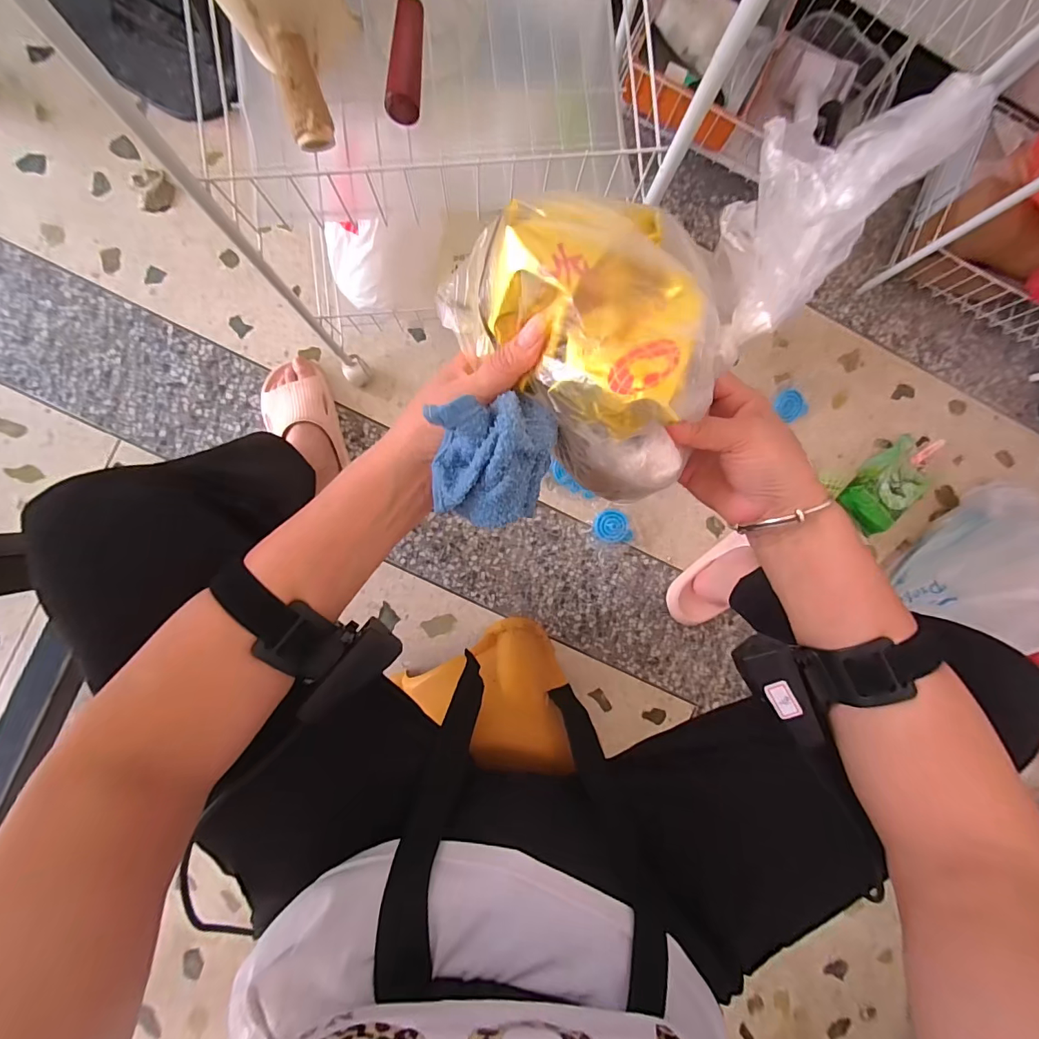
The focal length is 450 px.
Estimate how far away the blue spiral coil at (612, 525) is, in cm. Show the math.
Edge pixels: (591, 529), (632, 529)
True span ~ 6.7 cm
Apparent span = 632 - 591 = 41 px
Depth = focal length * true span / apparent span = 450 * 6.7 / 41 = 73.5 cm
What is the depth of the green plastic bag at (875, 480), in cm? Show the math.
Edge pixels: (917, 442), (847, 514)
True span ~ 16.8 cm
Apparent span = sqrt((917 - 847)**2 + (514 - 442)**2) = 100 px
Depth = focal length * true span / apparent span = 450 * 16.8 / 100 = 75.6 cm
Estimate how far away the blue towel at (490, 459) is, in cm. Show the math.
Edge pixels: (500, 395), (499, 528)
True span ~ 7.5 cm
Apparent span = sqrt((500 - 499)**2 + (528 - 395)**2) = 133 px
Depth = focal length * true span / apparent span = 450 * 7.5 / 133 = 25.4 cm
